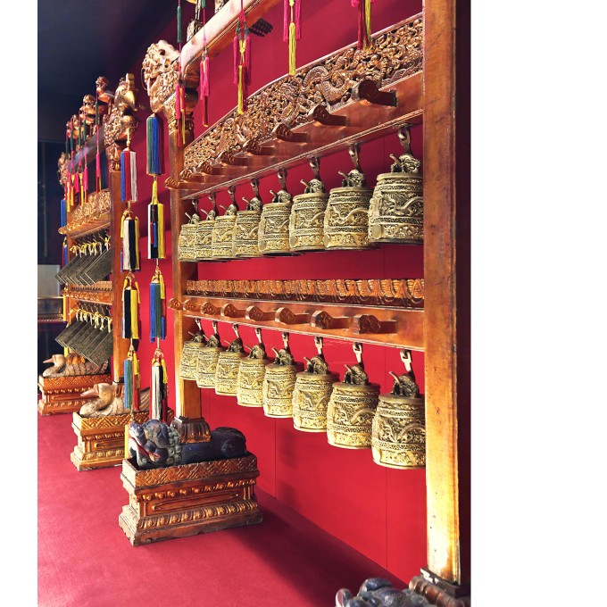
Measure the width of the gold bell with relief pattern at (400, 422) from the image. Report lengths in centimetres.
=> ~15.3 cm.
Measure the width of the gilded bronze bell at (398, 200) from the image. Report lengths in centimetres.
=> ~15.4 cm.
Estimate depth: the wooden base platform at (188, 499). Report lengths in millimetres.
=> ~3638 mm.
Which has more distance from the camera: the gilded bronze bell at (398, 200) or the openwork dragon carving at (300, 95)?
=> The openwork dragon carving.
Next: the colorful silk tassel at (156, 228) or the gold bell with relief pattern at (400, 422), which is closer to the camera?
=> The gold bell with relief pattern.
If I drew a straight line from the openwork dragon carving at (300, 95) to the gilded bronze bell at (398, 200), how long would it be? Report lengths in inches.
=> ~30.0 in.
